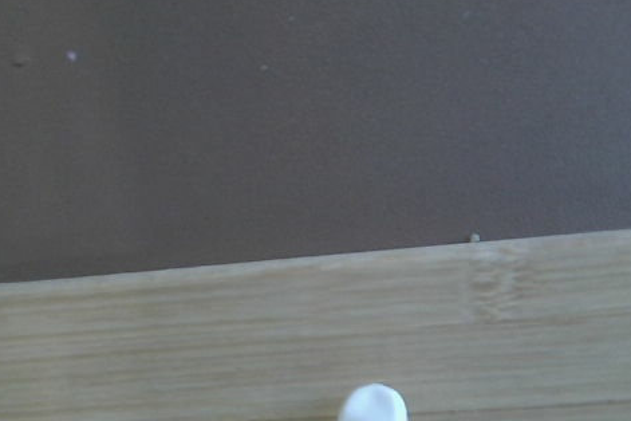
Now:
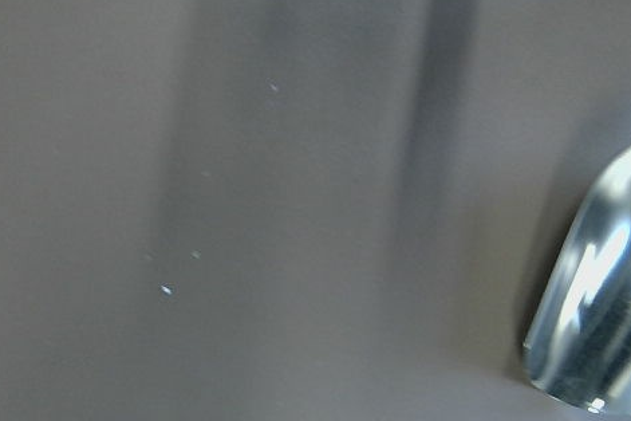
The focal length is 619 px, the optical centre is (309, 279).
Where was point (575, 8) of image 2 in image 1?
out of view
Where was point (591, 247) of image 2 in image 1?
out of view
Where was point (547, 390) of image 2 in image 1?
out of view
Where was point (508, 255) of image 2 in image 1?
out of view
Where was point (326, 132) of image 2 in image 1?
out of view
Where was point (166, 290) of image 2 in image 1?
out of view
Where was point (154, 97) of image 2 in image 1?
out of view
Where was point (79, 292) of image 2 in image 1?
out of view
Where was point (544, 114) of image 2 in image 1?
out of view
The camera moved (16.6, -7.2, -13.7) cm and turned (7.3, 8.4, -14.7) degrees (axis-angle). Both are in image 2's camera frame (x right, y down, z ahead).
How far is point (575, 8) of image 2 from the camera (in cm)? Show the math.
In image 1: out of view, so can't triangulate
Depth ≈ 33.6 cm
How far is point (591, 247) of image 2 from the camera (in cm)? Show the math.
In image 1: out of view, so can't triangulate
Depth ≈ 29.9 cm
